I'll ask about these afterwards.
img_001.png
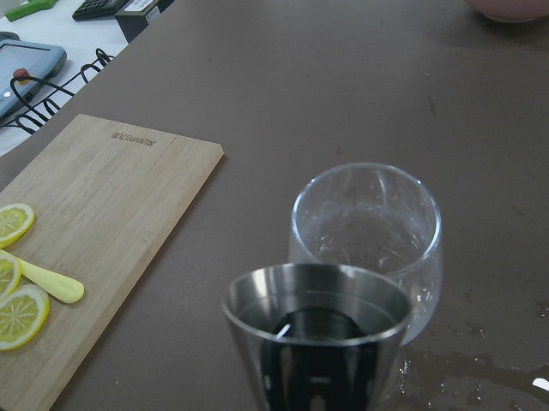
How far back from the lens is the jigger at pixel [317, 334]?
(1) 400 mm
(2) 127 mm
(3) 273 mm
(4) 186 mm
4
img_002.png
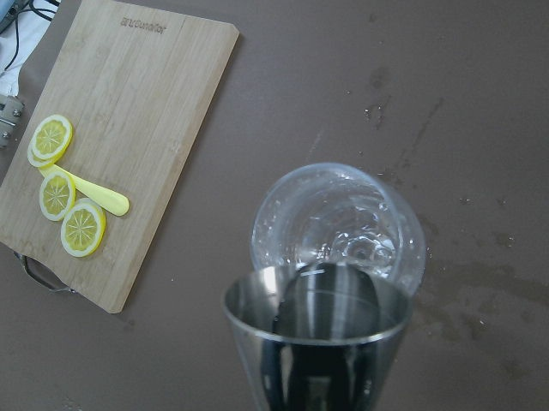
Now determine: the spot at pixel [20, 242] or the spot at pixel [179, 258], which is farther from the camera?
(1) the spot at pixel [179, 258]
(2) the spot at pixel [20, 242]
2
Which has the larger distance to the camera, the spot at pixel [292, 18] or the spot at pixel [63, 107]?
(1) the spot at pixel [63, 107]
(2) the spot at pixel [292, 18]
1
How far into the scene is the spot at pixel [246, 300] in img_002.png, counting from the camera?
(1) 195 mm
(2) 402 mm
1
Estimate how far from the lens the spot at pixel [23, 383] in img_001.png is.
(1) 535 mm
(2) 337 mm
2
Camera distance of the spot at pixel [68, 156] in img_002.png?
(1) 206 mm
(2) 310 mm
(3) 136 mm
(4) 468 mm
4
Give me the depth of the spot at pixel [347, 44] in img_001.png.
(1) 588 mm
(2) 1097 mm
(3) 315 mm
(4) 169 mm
1
